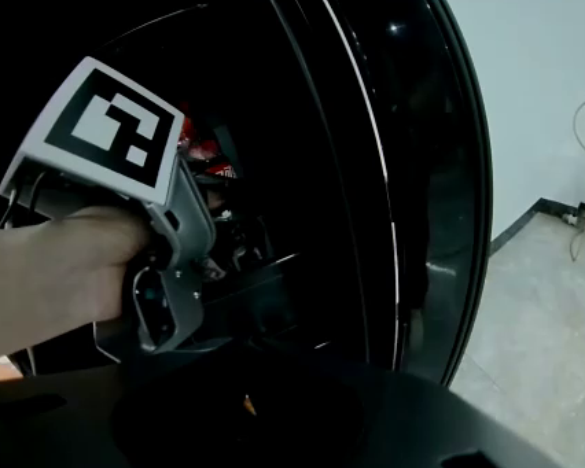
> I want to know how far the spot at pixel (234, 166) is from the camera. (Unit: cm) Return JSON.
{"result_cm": 34.3}
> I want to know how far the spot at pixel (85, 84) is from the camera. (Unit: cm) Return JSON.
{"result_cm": 6.9}
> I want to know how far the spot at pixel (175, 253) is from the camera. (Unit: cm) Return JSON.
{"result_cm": 11.0}
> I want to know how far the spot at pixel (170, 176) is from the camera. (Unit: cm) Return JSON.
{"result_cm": 10.7}
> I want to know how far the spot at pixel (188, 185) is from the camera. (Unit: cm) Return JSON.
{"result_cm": 11.5}
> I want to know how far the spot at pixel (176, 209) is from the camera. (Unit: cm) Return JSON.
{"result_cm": 11.2}
